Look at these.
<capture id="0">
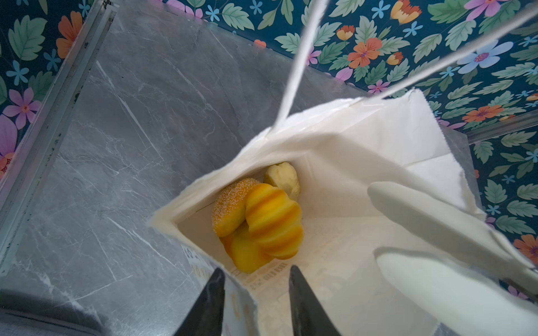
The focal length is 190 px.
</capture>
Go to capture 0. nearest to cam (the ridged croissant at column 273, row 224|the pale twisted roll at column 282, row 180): The ridged croissant.
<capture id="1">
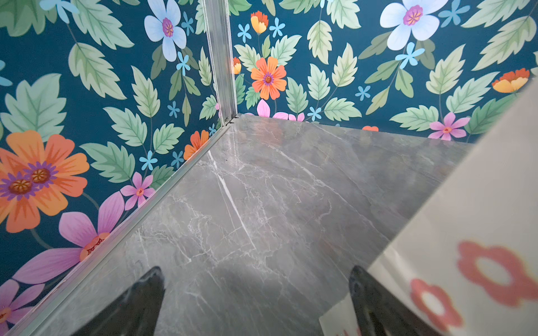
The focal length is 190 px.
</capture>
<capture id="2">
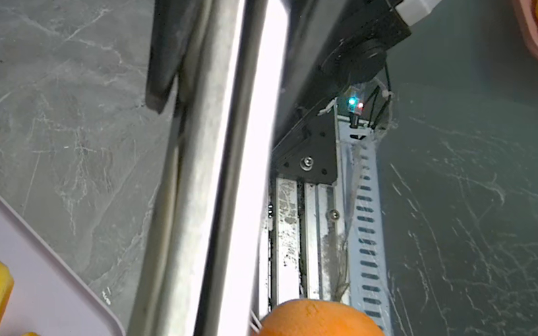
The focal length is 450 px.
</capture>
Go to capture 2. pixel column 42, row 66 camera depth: 406 millimetres.
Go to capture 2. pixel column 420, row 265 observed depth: 498 millimetres.
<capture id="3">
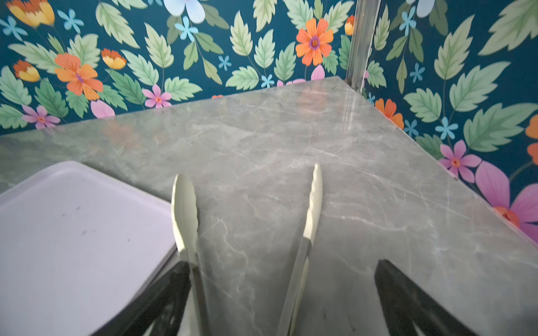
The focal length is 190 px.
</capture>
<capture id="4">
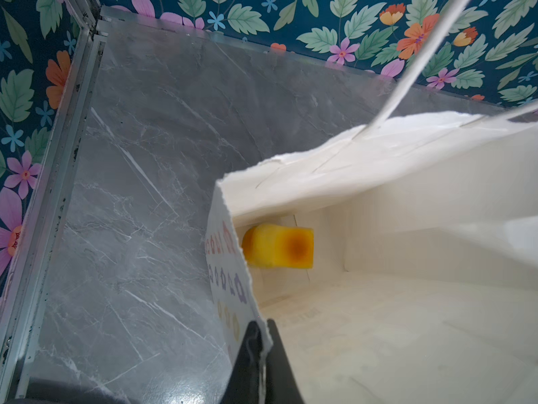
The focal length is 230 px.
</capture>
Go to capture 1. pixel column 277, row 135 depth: 385 millimetres.
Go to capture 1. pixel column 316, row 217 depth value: 232 millimetres.
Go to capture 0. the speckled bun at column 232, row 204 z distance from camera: 250 millimetres.
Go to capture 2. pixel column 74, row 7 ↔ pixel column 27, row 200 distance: 206 millimetres.
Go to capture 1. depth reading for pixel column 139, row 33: 272 millimetres.
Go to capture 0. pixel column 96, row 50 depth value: 347 millimetres.
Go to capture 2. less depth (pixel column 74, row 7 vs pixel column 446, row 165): Pixel column 74, row 7.
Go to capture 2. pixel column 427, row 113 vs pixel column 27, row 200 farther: Pixel column 427, row 113.
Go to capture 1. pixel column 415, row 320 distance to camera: 62 millimetres.
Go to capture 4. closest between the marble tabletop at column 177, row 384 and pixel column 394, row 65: The marble tabletop at column 177, row 384.
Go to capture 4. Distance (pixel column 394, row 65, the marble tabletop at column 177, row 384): 657 millimetres.
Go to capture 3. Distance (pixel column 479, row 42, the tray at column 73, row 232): 518 millimetres.
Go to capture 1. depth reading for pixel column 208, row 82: 434 millimetres.
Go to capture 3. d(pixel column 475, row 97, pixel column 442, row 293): 238 millimetres.
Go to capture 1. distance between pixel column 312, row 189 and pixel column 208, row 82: 333 millimetres.
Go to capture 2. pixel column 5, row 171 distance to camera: 355 millimetres.
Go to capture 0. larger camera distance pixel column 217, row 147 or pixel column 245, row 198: Pixel column 217, row 147.
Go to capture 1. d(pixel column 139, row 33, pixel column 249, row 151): 229 millimetres.
